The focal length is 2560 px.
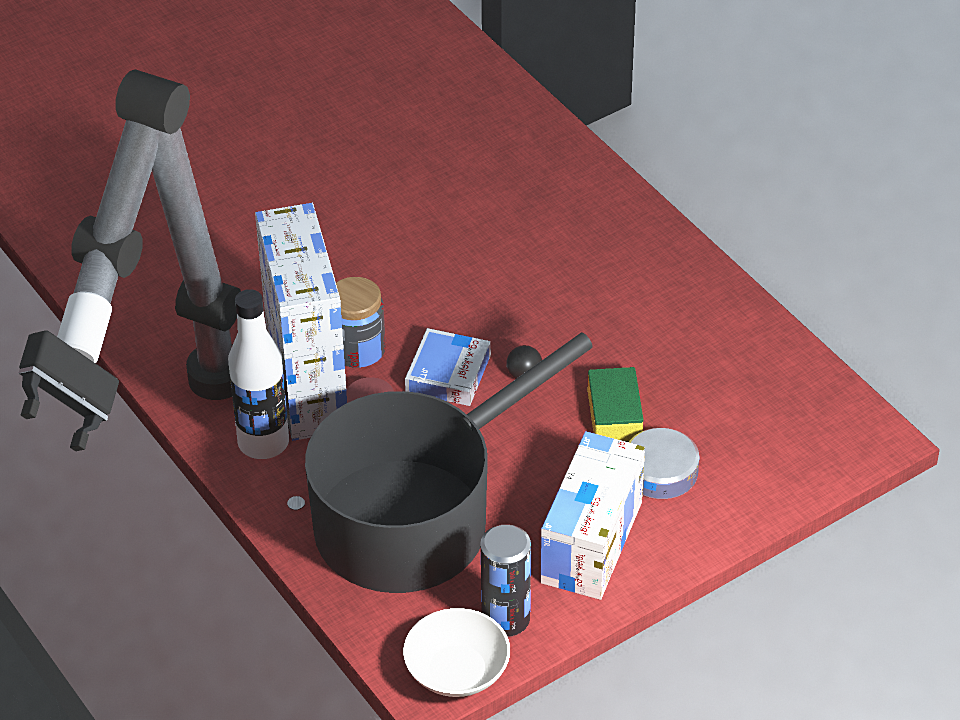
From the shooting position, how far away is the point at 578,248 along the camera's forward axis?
3.197 metres

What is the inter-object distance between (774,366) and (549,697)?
85.7cm

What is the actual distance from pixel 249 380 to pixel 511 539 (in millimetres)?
374

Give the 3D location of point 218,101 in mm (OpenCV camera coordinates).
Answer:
(-347, -343, 3398)

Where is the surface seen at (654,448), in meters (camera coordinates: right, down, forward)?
(0.199, 0.101, 2.917)

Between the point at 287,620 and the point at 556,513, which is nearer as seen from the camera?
the point at 556,513

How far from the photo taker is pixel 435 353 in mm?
3038

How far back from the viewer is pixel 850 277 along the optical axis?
4314 mm

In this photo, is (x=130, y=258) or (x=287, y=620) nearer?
(x=130, y=258)

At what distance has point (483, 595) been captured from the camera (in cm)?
274.3

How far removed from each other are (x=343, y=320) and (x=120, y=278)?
13.15 inches

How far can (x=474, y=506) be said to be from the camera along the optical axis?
2786mm

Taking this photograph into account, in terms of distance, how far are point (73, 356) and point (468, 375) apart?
51.6 cm

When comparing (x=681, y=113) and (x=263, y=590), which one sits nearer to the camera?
(x=263, y=590)

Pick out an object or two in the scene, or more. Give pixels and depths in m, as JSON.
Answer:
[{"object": "box", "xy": [448, 366], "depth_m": 3.023}, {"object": "pot", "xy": [408, 482], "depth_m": 2.926}]

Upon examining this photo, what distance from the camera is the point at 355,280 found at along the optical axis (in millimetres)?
3024

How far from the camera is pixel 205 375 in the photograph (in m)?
3.003

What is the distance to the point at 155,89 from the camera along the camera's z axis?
2638 millimetres
